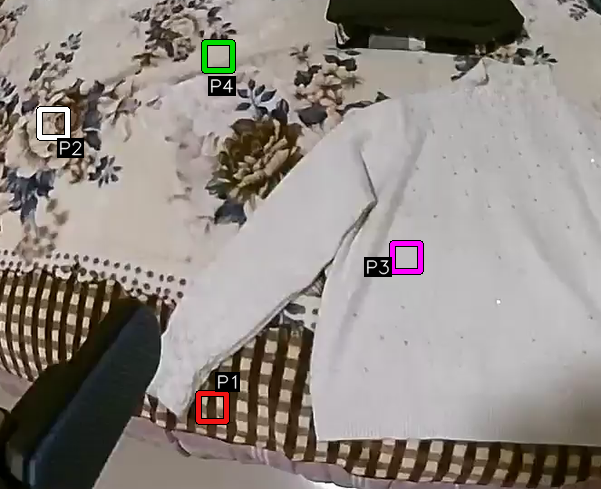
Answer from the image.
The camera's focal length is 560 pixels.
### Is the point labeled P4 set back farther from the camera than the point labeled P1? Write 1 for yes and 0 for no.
1

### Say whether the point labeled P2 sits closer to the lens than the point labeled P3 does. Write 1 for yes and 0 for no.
0

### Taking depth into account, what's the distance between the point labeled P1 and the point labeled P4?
59.4 cm.

